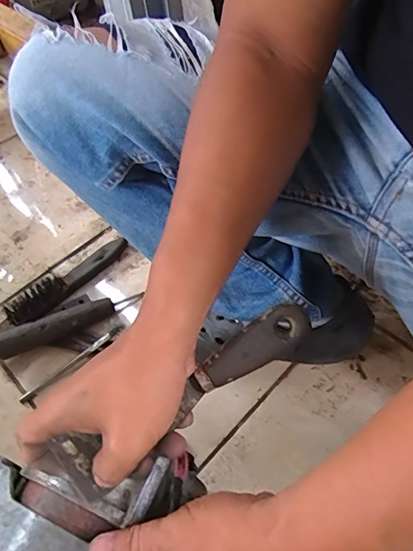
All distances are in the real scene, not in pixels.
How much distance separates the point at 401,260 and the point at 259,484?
330 millimetres

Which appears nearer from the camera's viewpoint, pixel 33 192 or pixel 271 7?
pixel 271 7

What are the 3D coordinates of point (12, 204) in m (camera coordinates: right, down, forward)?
(-0.381, -0.141, 0.849)

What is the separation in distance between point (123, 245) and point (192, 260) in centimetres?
48.4

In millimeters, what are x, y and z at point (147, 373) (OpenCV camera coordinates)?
(-36, 59, 272)

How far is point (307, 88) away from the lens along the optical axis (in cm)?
29.7

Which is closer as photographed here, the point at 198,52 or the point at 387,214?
the point at 387,214

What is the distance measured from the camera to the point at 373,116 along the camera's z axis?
1.087 ft

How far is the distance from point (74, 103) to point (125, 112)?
4.1 cm

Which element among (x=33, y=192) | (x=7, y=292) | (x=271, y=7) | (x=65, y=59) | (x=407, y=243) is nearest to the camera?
(x=271, y=7)

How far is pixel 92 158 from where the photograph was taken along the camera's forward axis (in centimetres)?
35.9

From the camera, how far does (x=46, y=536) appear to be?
30.1 centimetres

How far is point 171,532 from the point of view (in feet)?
0.891

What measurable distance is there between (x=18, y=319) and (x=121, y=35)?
456mm

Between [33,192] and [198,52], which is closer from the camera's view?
[198,52]

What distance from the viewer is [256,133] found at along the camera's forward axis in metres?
0.284

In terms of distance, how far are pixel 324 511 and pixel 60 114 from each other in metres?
0.331

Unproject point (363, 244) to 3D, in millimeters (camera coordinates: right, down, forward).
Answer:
(130, -26, 355)

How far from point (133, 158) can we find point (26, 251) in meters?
0.481

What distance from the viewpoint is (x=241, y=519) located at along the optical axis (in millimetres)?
258

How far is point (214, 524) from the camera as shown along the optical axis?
26.0cm

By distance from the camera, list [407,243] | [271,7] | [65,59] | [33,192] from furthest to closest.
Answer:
[33,192], [65,59], [407,243], [271,7]

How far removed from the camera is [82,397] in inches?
10.78
